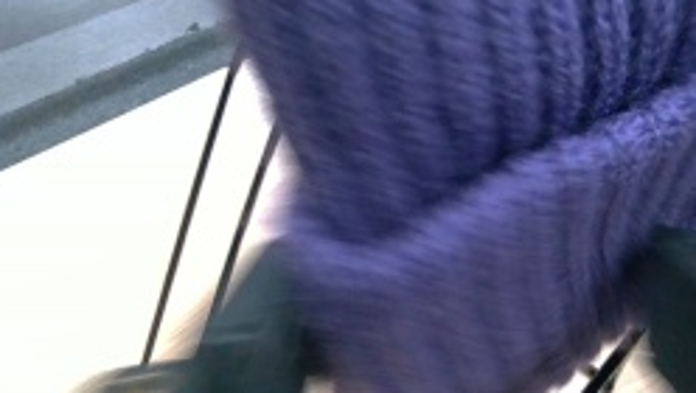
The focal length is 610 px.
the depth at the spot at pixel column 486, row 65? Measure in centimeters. about 8.3 cm
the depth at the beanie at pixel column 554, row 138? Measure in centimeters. about 9.3 cm
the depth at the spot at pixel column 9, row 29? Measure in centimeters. about 152.4 cm
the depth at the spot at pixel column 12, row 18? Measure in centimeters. about 155.8 cm
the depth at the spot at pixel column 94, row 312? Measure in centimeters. about 34.3 cm
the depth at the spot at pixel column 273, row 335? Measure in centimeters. about 7.6 cm
